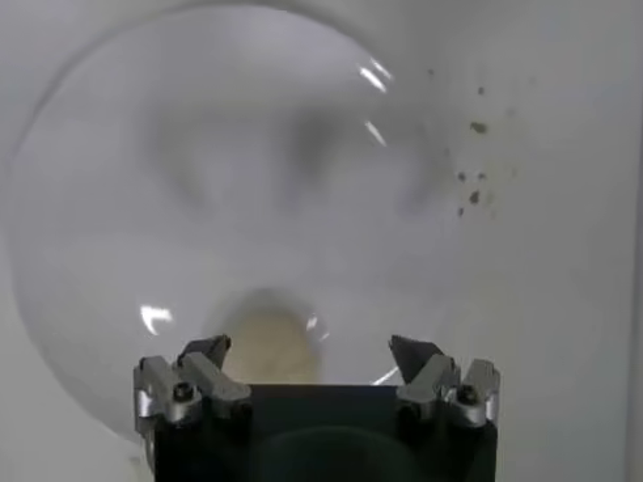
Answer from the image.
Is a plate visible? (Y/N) Y
